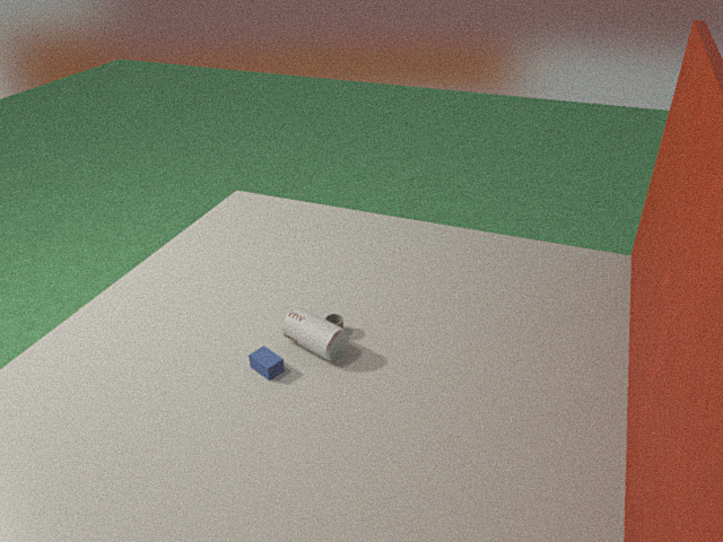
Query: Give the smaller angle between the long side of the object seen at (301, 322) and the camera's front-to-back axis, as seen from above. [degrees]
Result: 51°
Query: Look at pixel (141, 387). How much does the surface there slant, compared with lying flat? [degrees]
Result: 0°
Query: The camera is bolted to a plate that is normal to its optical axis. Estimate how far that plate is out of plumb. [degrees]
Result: 32°
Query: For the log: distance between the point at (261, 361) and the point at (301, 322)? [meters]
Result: 0.108 m
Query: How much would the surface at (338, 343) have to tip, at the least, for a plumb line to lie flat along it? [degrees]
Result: 1°
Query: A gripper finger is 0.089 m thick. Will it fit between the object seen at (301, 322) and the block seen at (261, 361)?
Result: nope
